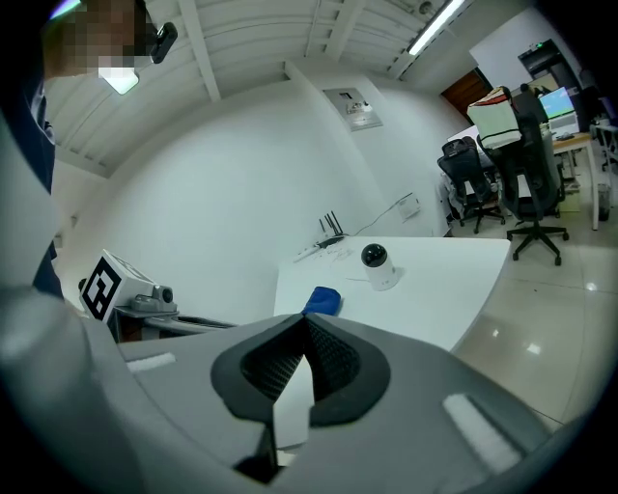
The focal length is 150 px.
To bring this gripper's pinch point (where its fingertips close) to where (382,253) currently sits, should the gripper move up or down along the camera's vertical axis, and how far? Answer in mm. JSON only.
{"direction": "up", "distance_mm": 28}

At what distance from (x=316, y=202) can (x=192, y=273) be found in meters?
1.307

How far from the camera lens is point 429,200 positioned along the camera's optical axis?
1.345 metres

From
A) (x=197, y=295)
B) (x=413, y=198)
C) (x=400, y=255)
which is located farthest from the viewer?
(x=413, y=198)

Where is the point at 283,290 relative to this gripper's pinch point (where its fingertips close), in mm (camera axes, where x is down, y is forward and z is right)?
(183, 589, -106)

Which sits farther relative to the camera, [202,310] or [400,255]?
[202,310]

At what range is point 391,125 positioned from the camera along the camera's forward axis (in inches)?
48.98

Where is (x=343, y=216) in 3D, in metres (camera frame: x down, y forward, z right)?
(-0.253, 1.368, 0.353)

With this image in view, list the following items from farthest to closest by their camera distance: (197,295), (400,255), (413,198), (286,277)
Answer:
(413,198) > (197,295) > (286,277) > (400,255)

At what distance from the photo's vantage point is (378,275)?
1.095 ft

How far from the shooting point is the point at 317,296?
1.217 feet

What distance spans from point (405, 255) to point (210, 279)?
1403 mm

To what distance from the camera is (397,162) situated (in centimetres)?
124.7

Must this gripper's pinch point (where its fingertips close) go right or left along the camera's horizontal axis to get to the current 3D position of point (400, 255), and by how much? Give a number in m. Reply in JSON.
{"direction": "right", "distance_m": 0.321}

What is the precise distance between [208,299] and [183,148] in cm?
150.0

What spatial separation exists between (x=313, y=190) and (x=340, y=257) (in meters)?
0.806

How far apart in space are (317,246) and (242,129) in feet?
4.407

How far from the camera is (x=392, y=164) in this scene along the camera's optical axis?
1235mm

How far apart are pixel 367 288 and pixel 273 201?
109.7 cm

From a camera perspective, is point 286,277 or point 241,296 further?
point 241,296

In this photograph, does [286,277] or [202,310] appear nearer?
[286,277]

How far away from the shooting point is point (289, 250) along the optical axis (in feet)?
4.203

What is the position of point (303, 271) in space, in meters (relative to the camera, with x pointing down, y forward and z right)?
(0.165, 0.832, -0.016)

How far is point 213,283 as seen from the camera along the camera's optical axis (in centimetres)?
115.4

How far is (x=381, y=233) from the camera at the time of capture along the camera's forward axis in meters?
1.227

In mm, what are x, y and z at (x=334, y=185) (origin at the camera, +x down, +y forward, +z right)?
(-553, 1347, 272)

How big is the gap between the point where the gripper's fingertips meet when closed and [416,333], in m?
0.220
